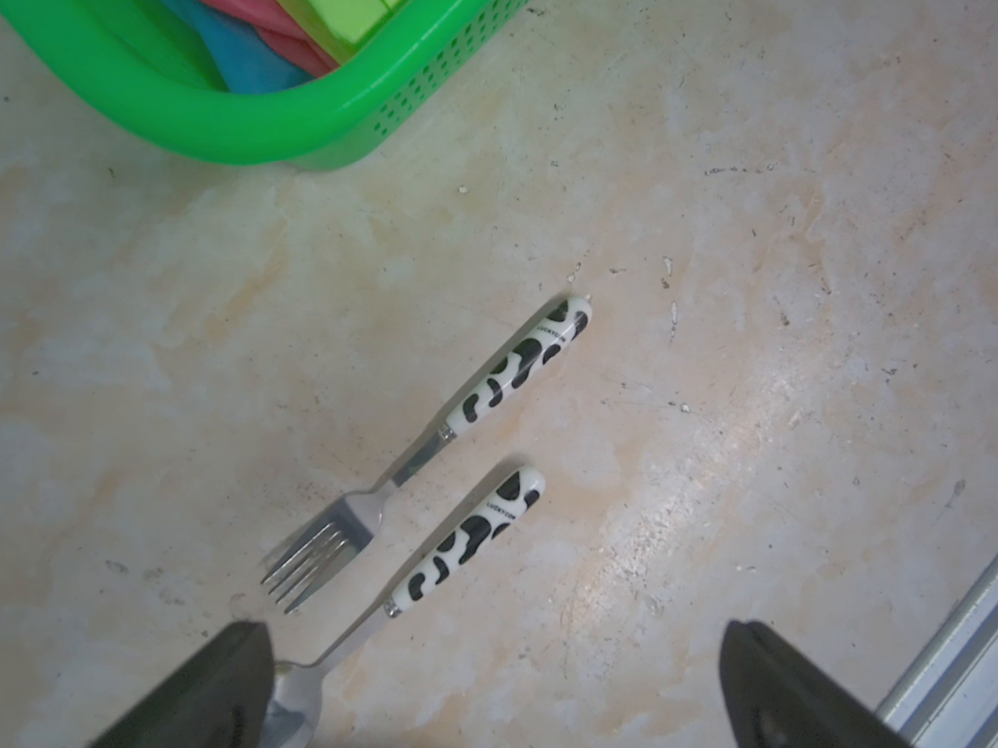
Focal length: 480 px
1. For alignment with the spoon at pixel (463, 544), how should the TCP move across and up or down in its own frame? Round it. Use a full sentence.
The sideways and vertical offset from the gripper's axis to the spoon at pixel (463, 544) is 1cm left and 7cm down.
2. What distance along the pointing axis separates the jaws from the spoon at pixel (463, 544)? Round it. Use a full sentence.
Projected onto the approach axis, the distance from the fingertips to the spoon at pixel (463, 544) comes to 9cm.
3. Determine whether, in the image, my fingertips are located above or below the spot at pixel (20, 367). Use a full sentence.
In the image, the fingertips are below the spot at pixel (20, 367).
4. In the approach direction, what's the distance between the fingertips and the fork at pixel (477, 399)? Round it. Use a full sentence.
Moving straight along its axis, the tool tip reaches the level of the fork at pixel (477, 399) after 12cm.
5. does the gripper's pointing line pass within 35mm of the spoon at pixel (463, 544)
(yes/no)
no
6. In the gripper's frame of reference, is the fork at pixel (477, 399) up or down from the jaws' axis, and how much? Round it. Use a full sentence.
In the end effector's frame, the vertical correction needed to align with the fork at pixel (477, 399) is 2cm down.
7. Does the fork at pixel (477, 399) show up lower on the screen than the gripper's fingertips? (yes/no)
No.
